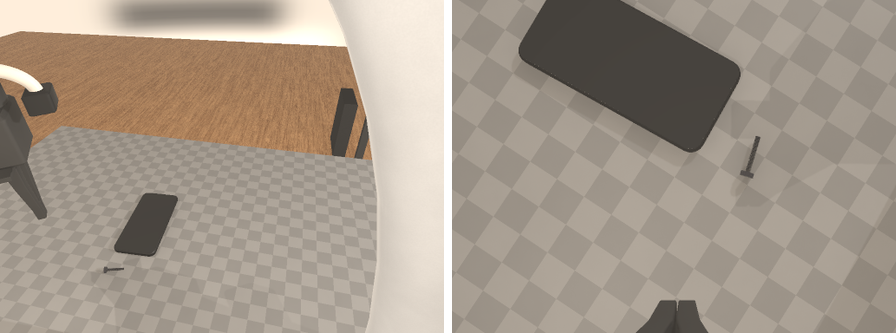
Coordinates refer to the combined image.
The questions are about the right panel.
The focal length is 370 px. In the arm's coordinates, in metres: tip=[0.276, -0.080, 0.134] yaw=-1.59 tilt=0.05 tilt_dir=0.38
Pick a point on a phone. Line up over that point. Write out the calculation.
Phone: at (632, 67)
Going straight down, the gripper lands at: (689, 262)
Offset right in the picture ≈ -0.039 m
Offset up in the picture ≈ 0.139 m
Picture right, in the arm's axes = (cos(yaw), sin(yaw)) = (cos(-1.59), sin(-1.59)) = (-0.019, -1.000)
Picture up, in the arm's axes = (-sin(yaw), cos(yaw)) = (1.000, -0.019)
Move = offset right · picture right + offset up · picture up = -0.039 · (-0.019, -1.000) + 0.139 · (1.000, -0.019) = (0.140, 0.036) m
Target = tip + move = (0.276, -0.080) + (0.140, 0.036) = (0.416, -0.044) m
Length of the move = √(0.140² + 0.036²) = 0.145 m
Lined up before moving (within 0.02 m)? 0.145 ≥ 0.02, so no
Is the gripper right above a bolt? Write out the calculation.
Bolt: at (751, 159)
Going straight down, the gripper lands at: (689, 262)
Offset right in the picture ≈ 0.045 m
Offset up in the picture ≈ 0.073 m
Picture right, in the arm's axes = (cos(yaw), sin(yaw)) = (cos(-1.59), sin(-1.59)) = (-0.019, -1.000)
Picture up, in the arm's axes = (-sin(yaw), cos(yaw)) = (1.000, -0.019)
Move = offset right · picture right + offset up · picture up = 0.045 · (-0.019, -1.000) + 0.073 · (1.000, -0.019) = (0.072, -0.046) m
Target = tip + move = (0.276, -0.080) + (0.072, -0.046) = (0.348, -0.126) m
Length of the move = √(0.072² + (-0.046)²) = 0.085 m
Lined up (within 0.02 m)? 0.085 ≥ 0.02, so no
